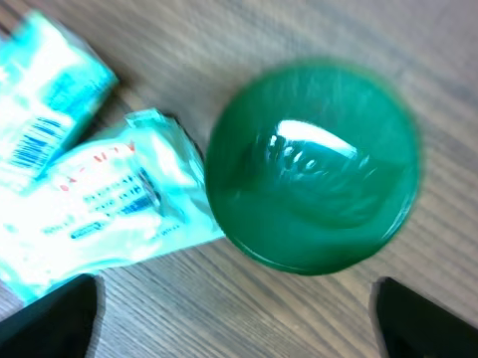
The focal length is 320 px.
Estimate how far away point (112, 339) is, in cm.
19.4
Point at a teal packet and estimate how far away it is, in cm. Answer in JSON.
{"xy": [35, 97], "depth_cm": 13.4}
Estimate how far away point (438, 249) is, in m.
0.19
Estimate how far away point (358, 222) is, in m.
0.10
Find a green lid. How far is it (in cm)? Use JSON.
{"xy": [314, 160], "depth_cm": 9.3}
